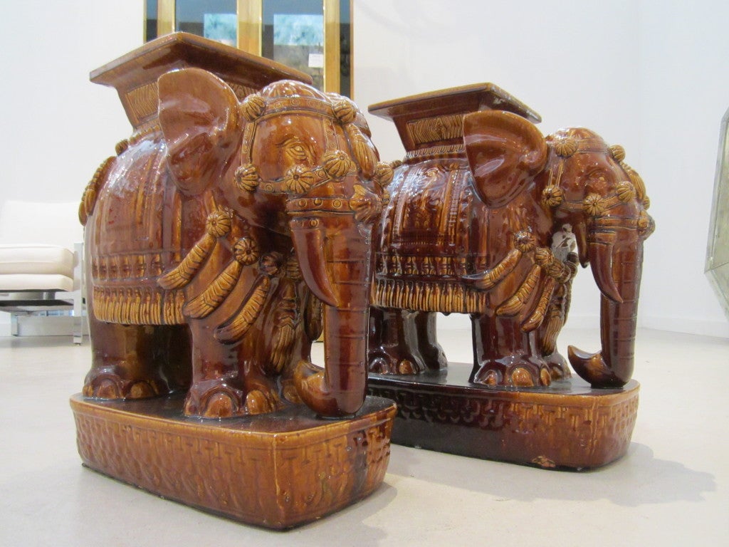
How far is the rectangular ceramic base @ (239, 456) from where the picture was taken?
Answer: 968 mm
